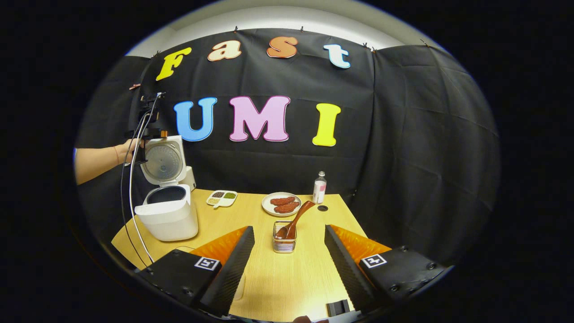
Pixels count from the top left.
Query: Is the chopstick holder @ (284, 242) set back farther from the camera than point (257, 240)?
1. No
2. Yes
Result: 1
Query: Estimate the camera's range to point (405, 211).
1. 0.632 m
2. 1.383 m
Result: 1
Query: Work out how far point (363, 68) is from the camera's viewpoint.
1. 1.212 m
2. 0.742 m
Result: 2
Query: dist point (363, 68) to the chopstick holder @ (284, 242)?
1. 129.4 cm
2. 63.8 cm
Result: 1
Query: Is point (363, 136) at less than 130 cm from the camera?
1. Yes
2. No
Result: 1
